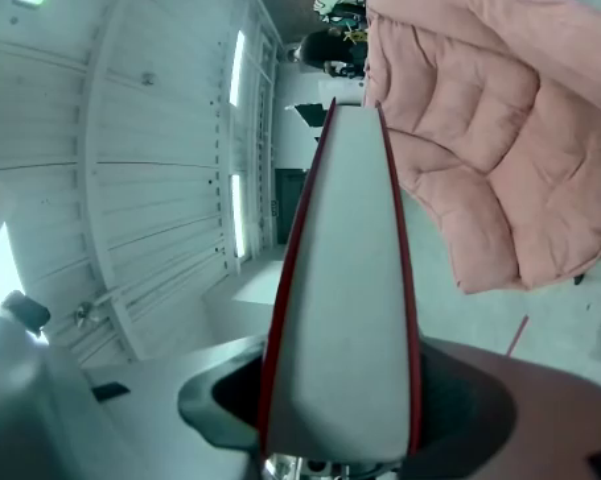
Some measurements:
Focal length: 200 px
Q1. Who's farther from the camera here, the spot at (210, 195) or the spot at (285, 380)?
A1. The spot at (210, 195).

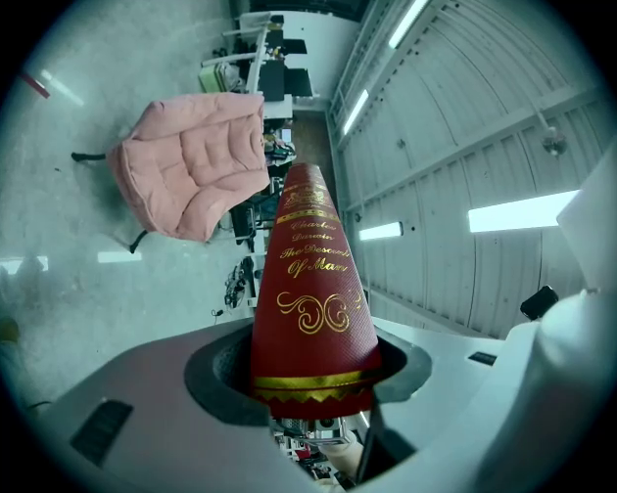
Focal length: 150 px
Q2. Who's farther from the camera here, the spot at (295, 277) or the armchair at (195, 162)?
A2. The armchair at (195, 162).

